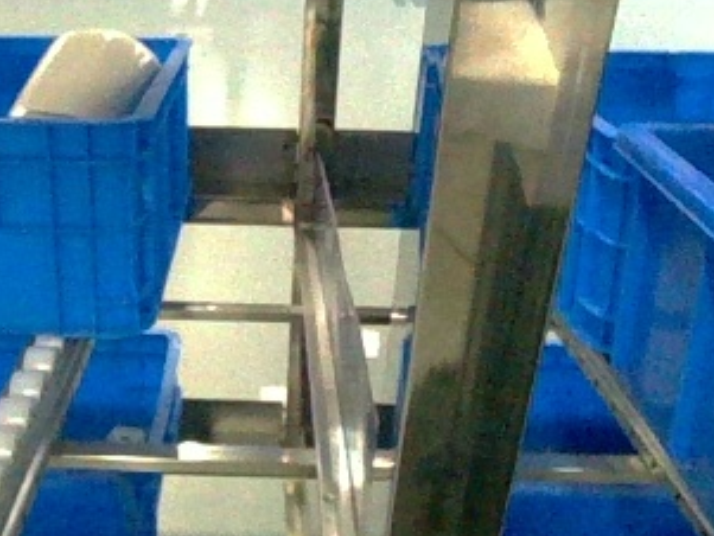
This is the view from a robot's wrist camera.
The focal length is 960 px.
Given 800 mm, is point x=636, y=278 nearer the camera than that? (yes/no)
Yes
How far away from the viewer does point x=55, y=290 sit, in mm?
Around 668 mm.
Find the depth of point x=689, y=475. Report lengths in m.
Roughly 0.549 m.
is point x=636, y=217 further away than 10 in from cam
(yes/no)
Yes
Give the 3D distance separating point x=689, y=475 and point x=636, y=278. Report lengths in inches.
approx 5.3 in
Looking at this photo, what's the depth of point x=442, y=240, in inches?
Depth: 10.3 in.
